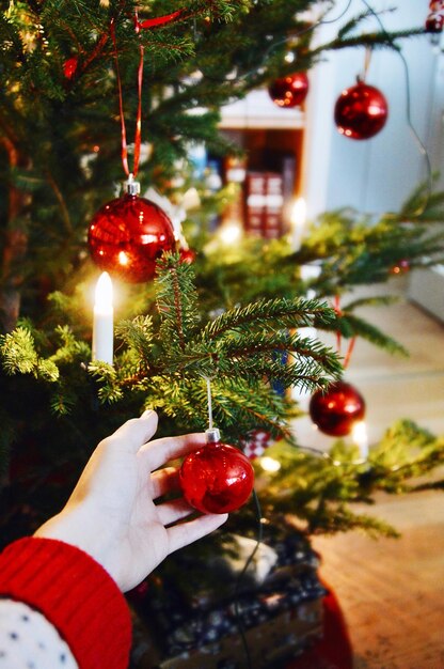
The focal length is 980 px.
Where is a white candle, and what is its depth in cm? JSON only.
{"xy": [104, 321], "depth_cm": 97.8}
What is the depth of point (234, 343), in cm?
91.6
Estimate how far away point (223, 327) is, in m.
0.921
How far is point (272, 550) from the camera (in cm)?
144.1
